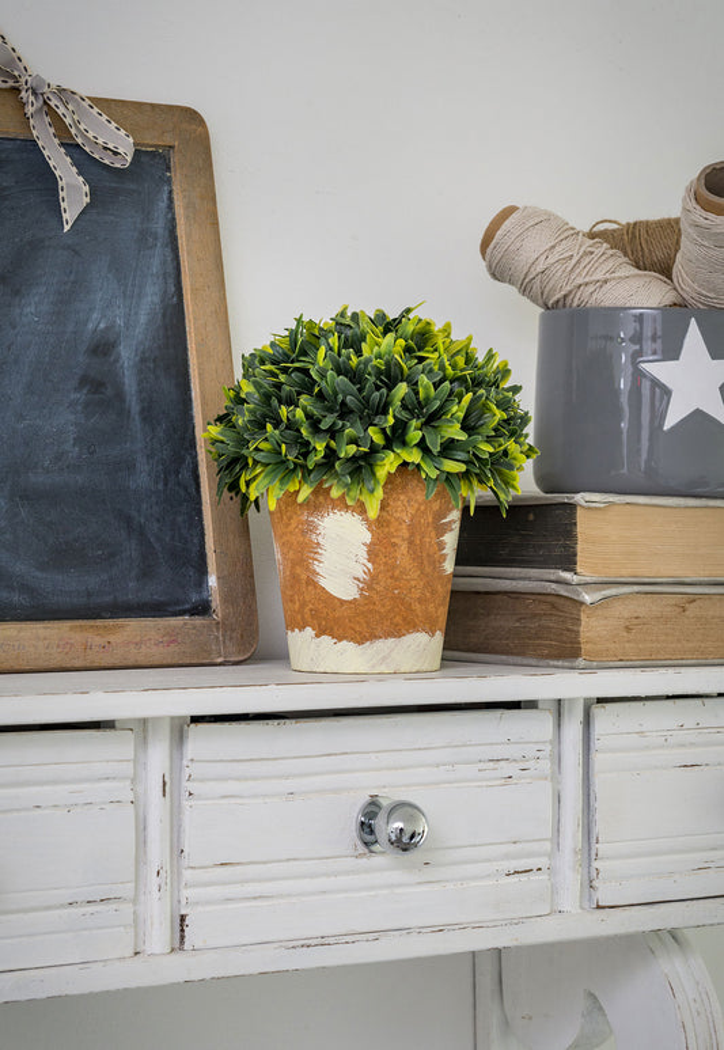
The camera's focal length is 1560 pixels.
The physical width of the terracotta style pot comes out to 0.112m.
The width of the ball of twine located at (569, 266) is 0.054m.
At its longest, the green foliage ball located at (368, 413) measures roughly 0.186m.
